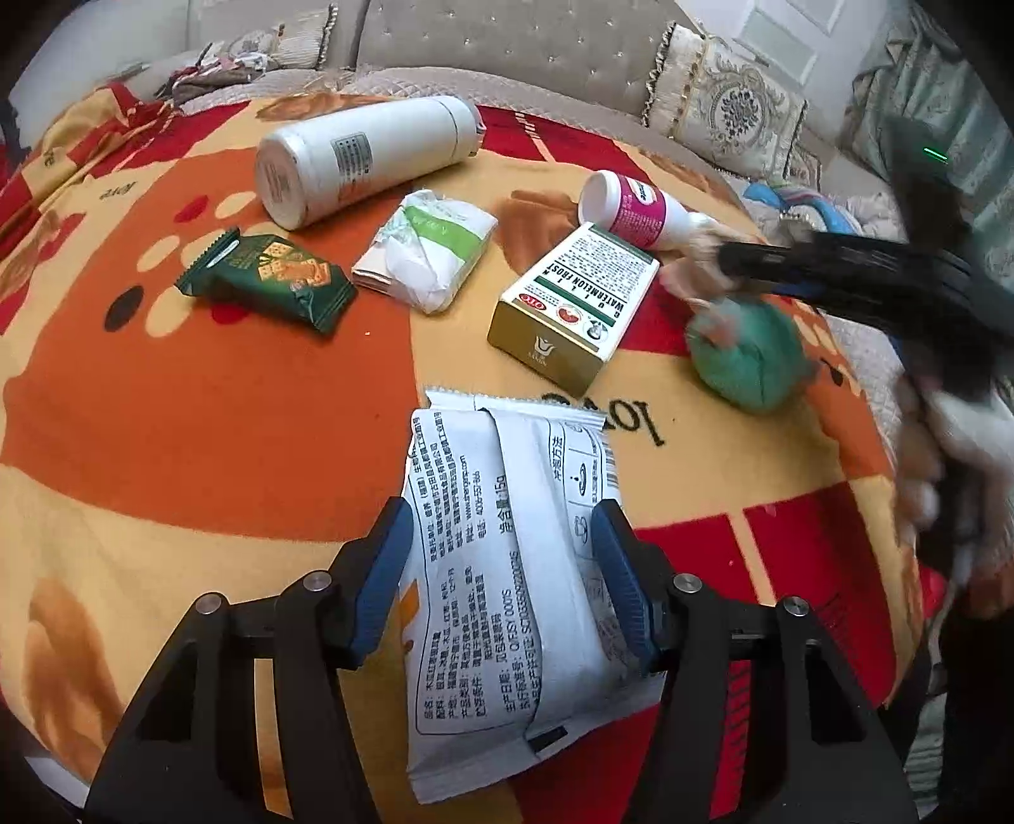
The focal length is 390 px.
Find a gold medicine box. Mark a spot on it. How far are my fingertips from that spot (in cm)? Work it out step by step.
Where the fingertips would meet: pixel (501, 515), depth ≈ 13.1 cm
Gold medicine box: pixel (574, 305), depth ≈ 15.8 cm
Ahead = object depth - fingertip depth = 15.8 - 13.1 = 2.7 cm
Right of the fingertips ≈ 3.1 cm
Down from the fingertips ≈ -8.0 cm
Distance = √(ahead² + right² + down²) = √(2.7² + 3.1² + (-8.0)²) = 9.0 cm
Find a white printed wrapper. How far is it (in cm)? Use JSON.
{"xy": [507, 571], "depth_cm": 10.5}
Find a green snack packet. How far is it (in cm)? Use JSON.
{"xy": [270, 279], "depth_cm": 14.0}
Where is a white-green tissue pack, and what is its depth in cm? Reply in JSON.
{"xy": [428, 248], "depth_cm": 16.8}
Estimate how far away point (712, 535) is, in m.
0.146
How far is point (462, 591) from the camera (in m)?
0.105
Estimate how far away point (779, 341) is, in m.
0.165
